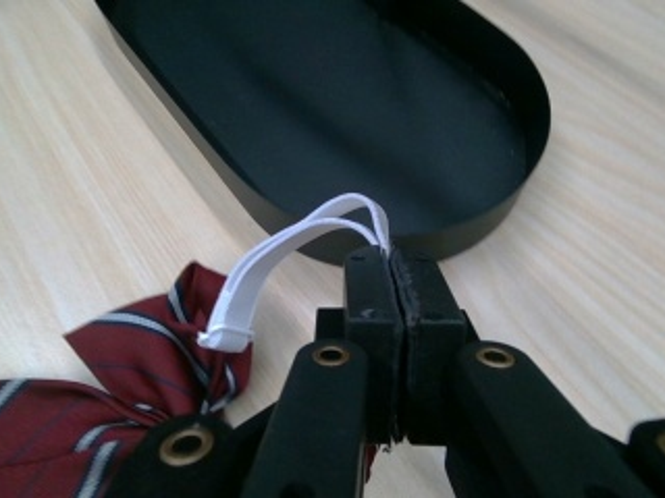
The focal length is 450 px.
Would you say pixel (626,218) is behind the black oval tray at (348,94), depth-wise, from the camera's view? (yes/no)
No.
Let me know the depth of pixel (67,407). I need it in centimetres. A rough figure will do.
I'd estimate 16 centimetres.
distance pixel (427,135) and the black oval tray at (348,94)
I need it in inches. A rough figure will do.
2 inches
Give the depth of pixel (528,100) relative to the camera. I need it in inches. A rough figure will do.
It's roughly 9 inches from the lens.
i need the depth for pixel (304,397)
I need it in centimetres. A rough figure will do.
Approximately 6 centimetres.
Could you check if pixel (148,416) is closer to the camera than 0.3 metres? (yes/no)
Yes.
